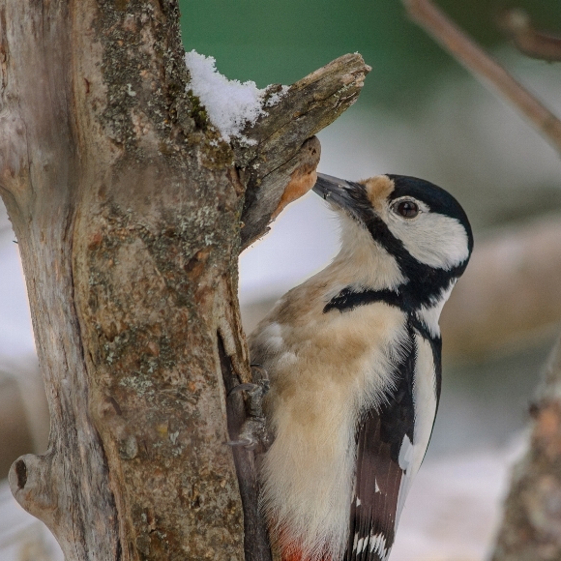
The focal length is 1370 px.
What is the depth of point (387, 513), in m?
0.543
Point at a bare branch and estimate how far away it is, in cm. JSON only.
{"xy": [293, 140], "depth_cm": 44.3}
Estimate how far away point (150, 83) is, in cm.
42.2
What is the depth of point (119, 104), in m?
0.421
